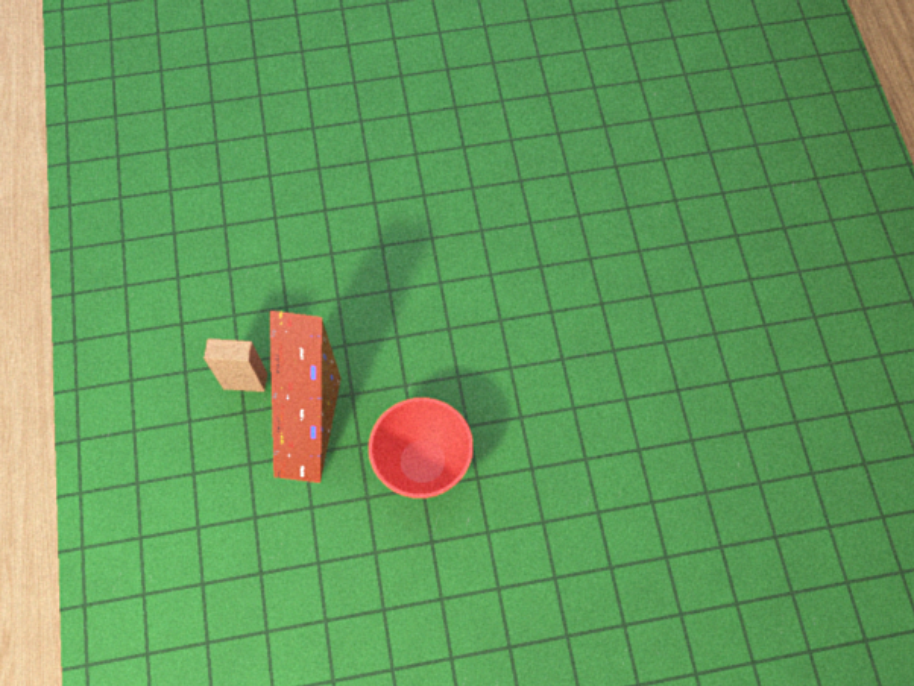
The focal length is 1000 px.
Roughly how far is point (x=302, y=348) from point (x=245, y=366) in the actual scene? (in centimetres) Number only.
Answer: 8.6
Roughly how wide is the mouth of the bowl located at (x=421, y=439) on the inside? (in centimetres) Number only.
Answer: 9.7
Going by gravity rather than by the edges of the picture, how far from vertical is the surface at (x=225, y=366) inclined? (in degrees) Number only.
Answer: 1
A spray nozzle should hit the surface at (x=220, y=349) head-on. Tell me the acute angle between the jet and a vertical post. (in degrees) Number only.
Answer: 1
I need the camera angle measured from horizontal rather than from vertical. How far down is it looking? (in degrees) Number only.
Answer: 67
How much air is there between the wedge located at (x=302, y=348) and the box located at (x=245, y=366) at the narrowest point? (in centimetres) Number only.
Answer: 2.9
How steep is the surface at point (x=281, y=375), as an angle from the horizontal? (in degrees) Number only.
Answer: 53
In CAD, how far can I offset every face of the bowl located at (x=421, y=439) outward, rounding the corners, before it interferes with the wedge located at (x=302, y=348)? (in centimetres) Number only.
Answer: 5.0
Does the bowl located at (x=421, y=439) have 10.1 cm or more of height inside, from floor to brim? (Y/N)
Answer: N.
